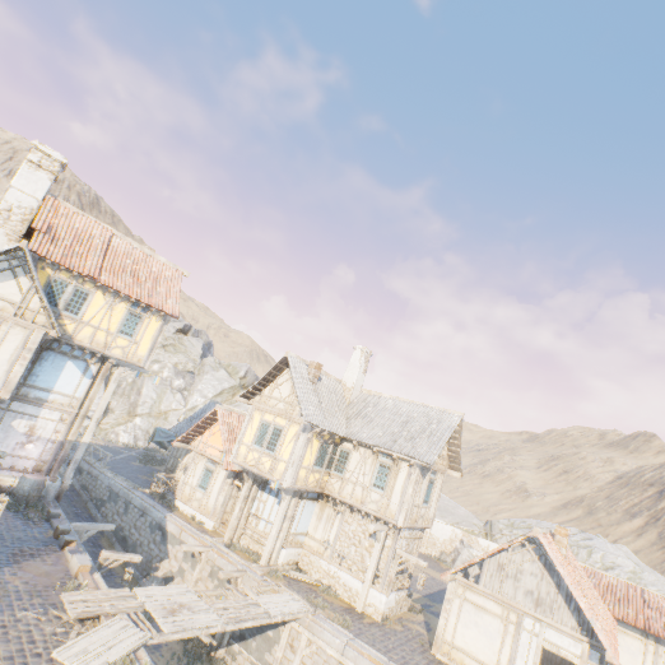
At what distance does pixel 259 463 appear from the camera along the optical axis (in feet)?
65.8

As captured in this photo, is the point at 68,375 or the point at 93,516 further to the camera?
the point at 93,516

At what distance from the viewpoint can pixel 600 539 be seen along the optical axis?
1400 inches

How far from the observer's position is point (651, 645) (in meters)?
18.7

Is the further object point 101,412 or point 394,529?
point 101,412

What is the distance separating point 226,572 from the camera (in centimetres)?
1715

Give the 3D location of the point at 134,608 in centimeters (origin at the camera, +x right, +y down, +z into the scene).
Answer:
(-578, 815, 1214)

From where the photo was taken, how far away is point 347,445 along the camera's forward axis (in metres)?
21.3

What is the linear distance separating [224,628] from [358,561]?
26.4 ft

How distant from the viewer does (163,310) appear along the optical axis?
70.3ft

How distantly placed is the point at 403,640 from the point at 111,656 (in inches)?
453

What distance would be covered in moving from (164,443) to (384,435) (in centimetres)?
2169

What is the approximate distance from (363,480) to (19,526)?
1386 centimetres

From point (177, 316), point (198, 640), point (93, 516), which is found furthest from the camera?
point (93, 516)

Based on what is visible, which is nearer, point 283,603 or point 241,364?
point 283,603

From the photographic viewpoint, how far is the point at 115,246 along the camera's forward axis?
21.6 meters

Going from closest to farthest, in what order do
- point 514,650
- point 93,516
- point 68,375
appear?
point 514,650 < point 68,375 < point 93,516

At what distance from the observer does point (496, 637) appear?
49.2 ft

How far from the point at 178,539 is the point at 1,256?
1508 centimetres

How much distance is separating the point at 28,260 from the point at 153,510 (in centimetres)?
1386

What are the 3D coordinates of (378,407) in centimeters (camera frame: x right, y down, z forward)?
(268, 427, 2273)

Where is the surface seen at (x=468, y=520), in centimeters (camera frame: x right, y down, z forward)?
(1314, 1821, 3809)

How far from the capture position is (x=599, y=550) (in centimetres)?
3244
